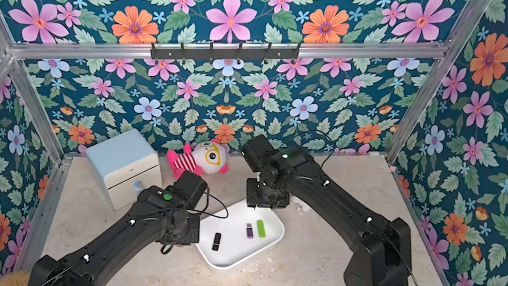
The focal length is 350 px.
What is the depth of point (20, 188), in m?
1.066
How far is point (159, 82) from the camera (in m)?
1.051
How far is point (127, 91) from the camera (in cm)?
107.7
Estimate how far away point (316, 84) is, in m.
1.056
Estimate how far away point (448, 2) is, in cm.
87.3
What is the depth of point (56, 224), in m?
1.053
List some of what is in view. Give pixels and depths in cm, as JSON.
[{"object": "black hook rail", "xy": [157, 54], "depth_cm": 94.1}]
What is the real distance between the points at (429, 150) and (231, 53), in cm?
67.7
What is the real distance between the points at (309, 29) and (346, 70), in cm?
18.8
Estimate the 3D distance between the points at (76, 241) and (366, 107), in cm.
99.2
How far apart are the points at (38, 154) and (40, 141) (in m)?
0.049
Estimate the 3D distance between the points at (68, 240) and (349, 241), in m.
0.778
